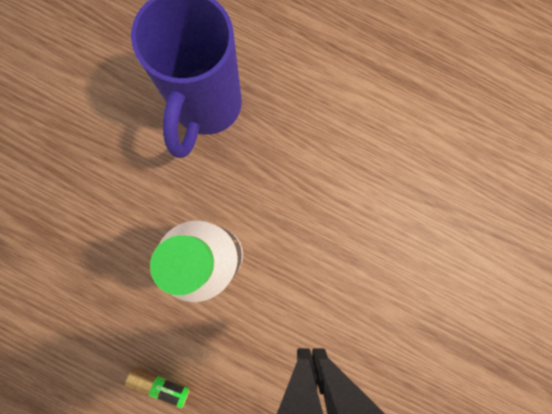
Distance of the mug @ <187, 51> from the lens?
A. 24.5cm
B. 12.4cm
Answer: A
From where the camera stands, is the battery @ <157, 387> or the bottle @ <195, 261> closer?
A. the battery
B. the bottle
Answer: B
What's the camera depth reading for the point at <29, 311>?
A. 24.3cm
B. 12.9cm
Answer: A
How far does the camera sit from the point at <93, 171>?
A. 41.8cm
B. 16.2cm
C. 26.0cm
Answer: C
